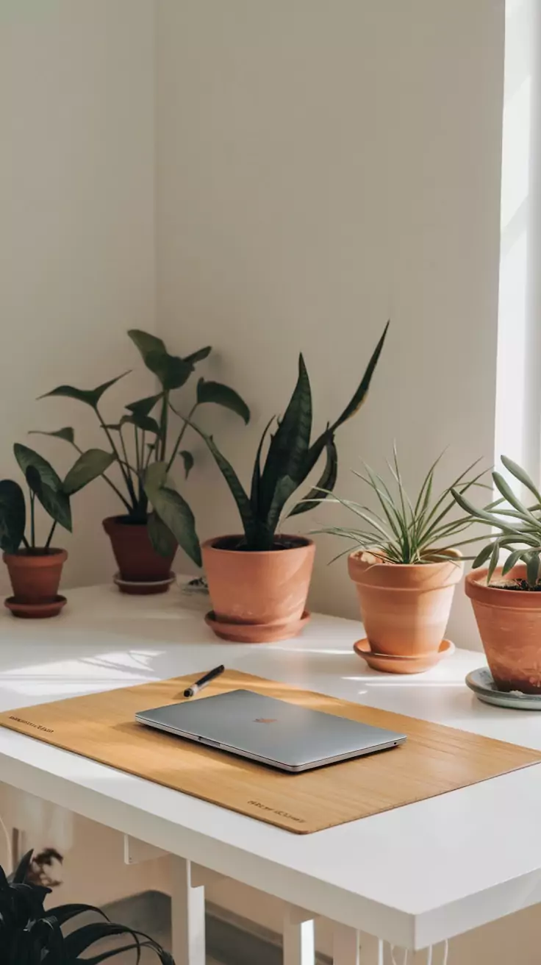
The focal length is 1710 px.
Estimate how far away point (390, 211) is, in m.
2.56
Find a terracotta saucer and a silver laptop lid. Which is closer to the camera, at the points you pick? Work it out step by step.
Terracotta saucer: pixel (255, 630), depth ≈ 244.9 cm
Silver laptop lid: pixel (269, 729), depth ≈ 202.1 cm
Compare the depths: 202.1 < 244.9
Closer: silver laptop lid
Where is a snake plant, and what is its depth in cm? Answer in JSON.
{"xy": [287, 461], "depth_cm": 248.0}
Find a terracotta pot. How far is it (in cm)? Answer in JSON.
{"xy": [404, 602], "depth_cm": 227.8}
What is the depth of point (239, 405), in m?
2.80
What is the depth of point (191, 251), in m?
2.96
